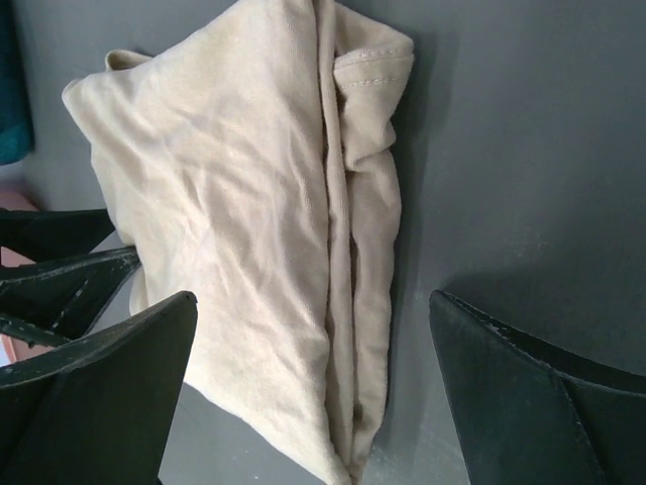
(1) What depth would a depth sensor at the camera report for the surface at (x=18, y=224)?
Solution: 0.307 m
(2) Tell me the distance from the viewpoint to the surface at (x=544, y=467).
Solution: 0.076 m
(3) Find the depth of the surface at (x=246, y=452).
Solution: 0.299 m
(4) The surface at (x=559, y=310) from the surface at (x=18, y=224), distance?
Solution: 0.365 m
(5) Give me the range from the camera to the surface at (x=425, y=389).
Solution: 0.164 m
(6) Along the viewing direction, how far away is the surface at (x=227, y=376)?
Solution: 0.204 m
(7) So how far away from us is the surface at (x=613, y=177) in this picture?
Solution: 0.103 m
